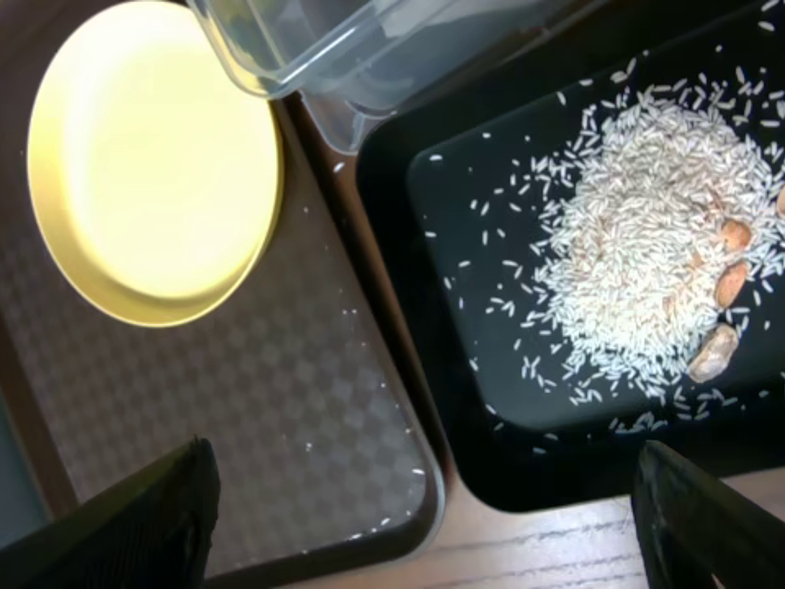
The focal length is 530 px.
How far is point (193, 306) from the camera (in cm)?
32.3
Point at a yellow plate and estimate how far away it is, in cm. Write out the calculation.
Position in the image: (156, 152)
Opposite edges: (55, 57), (241, 280)
Size in pixels = √((241 − 55)² + (280 − 57)²) = 290 px
Actual size ≈ 17.9 cm
Depth = focal length × actual size / size in pixels = 530 × 17.9 / 290 = 32.7 cm
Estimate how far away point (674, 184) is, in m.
0.234
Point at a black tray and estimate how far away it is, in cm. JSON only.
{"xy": [542, 455], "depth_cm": 26.9}
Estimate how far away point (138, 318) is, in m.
0.332
